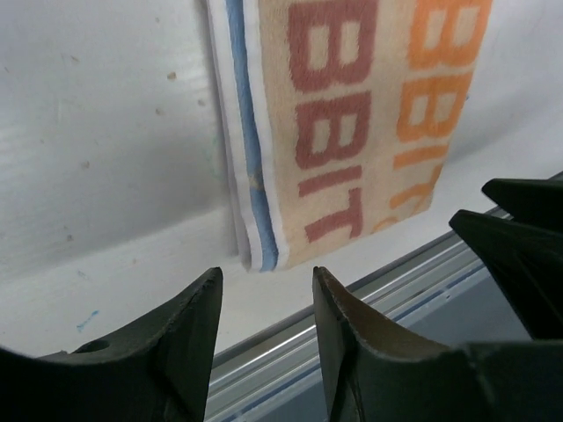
(1) The spot at (x=47, y=73): more than 20 cm from the lens or not? Return JSON.
Solution: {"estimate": false}
(2) Work out whether the spot at (x=252, y=264) or the spot at (x=221, y=31) is the more distant one. Return JSON.
Solution: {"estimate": "spot at (x=252, y=264)"}
(3) How much more remote from the camera is the spot at (x=450, y=167) than the spot at (x=416, y=87)? Measure in centimeters. Return JSON.
Solution: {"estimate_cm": 8.4}
(4) Find the real distance, not the image one, between the spot at (x=346, y=113) and the spot at (x=252, y=264). Measure in centimeters. Return JSON.
Solution: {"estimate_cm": 9.4}
(5) Identify whichever of the spot at (x=339, y=324) and the spot at (x=346, y=113) lies farther from the camera. Return JSON.
Solution: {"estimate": "spot at (x=346, y=113)"}
(6) what is distance between the spot at (x=339, y=324) and the spot at (x=450, y=167)
Measure in centimeters. Return JSON.
Solution: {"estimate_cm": 21.4}
(7) Please compute the straight-line distance between the spot at (x=416, y=87) and the spot at (x=47, y=73). Measure in centimeters. Return JSON.
Solution: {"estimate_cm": 16.1}
